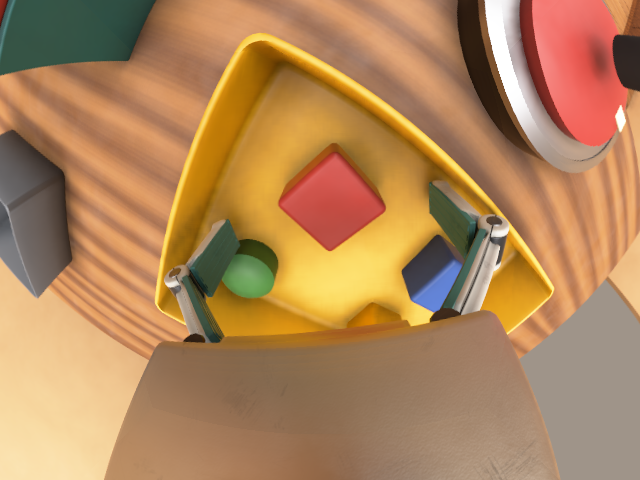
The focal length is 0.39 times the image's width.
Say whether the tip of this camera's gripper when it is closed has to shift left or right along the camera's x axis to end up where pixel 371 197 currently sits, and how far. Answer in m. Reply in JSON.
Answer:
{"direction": "right", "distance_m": 0.025}

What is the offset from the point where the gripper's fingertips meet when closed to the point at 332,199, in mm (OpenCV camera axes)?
(2, -6, -27)

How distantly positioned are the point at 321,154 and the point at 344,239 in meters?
0.056

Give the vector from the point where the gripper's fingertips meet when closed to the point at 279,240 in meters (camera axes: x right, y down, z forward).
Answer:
(-0.039, 0.019, 0.031)

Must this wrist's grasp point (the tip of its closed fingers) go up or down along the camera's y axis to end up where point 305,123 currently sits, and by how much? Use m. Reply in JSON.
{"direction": "up", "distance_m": 0.059}

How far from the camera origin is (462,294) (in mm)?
74

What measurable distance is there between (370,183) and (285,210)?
5.7 centimetres

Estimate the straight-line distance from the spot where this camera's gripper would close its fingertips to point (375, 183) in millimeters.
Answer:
41

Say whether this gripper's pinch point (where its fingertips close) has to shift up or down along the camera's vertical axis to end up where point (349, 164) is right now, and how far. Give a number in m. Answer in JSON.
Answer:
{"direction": "up", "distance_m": 0.024}

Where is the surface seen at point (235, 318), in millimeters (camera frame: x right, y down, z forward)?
(-75, 69, 202)

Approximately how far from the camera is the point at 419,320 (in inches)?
10.06

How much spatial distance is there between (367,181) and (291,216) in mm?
52

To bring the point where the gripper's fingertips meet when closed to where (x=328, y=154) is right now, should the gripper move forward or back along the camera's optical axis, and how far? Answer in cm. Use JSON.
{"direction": "back", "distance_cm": 3.8}

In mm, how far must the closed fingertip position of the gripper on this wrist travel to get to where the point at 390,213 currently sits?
51

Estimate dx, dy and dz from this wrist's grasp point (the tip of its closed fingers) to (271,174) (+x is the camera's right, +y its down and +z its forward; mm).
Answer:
(-41, -29, 1)

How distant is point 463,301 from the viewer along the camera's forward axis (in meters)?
0.072

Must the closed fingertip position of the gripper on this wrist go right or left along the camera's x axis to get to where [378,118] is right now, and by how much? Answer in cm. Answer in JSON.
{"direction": "right", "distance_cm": 3.2}

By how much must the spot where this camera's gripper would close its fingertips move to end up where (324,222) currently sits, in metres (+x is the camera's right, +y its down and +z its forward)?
(-0.003, 0.007, -0.019)

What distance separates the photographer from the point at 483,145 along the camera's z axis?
0.154 metres

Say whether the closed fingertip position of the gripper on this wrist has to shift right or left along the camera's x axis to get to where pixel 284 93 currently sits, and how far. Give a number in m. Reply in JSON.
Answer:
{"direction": "left", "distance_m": 0.029}
